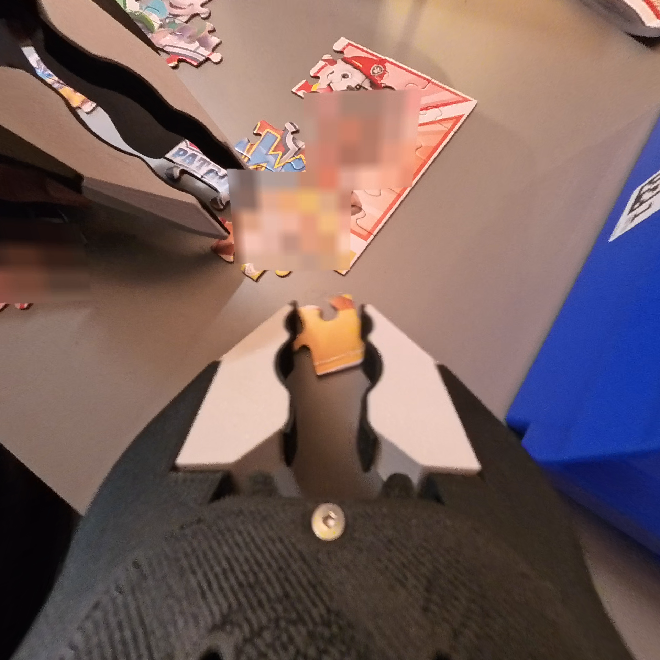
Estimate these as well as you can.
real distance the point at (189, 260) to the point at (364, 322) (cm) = 11.9
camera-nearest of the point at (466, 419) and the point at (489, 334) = point at (466, 419)
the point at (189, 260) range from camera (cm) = 17.0
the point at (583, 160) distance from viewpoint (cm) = 18.3
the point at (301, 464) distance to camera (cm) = 13.9
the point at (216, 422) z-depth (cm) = 7.2
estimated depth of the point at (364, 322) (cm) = 12.4
